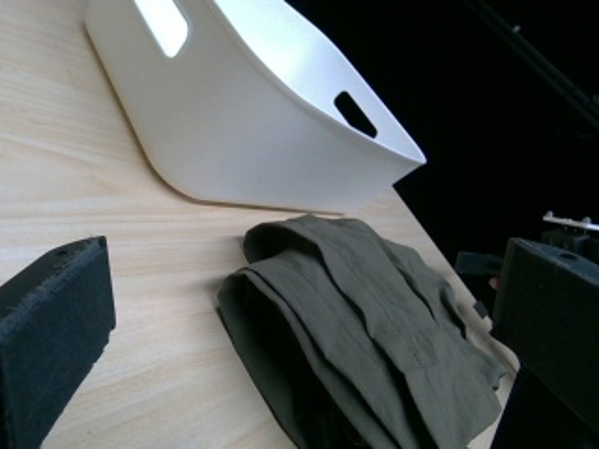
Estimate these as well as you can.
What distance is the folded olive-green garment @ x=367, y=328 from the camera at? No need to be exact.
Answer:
around 20 centimetres
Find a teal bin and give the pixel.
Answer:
I'd need a view that shows the teal bin, and this one doesn't.
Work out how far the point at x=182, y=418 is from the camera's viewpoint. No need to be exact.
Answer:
around 15 centimetres
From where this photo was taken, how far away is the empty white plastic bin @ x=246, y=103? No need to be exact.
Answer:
around 20 centimetres
